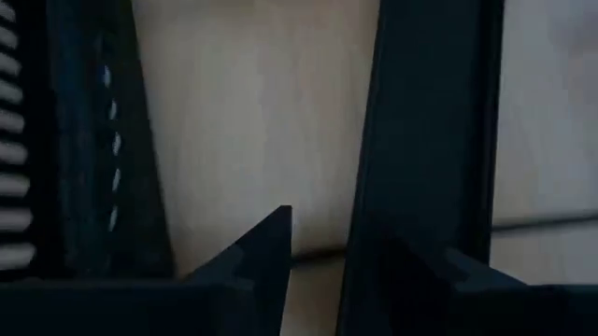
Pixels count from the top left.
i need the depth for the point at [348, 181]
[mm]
Around 139 millimetres.

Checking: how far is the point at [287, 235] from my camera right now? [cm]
The point at [287, 235] sits about 9.5 centimetres away.

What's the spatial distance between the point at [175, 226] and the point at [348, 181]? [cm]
They're about 8.3 centimetres apart.

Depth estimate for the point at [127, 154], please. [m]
Around 0.132 metres.

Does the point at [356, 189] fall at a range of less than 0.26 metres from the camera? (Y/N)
Y

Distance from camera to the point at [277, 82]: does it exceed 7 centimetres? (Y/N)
Y

